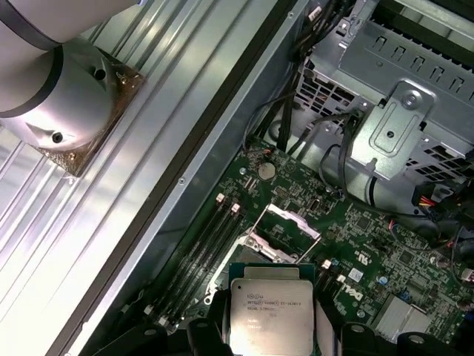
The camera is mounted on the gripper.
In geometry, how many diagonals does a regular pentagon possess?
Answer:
A regular pentagon possesses five diagonals.
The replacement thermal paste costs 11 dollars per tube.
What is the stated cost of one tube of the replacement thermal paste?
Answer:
11 dollars per tube
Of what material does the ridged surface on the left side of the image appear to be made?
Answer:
Bare metal, possibly aluminium
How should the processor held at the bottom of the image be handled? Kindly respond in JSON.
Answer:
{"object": "processor", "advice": ["Hold it by its edges", "Avoid touching the contacts on its underside", "Guard against static discharge"]}
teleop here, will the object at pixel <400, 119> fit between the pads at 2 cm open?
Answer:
no
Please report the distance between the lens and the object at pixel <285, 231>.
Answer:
approximately 33.4 cm
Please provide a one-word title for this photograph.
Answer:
Electronics
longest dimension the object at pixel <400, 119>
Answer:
approximately 7.7 cm
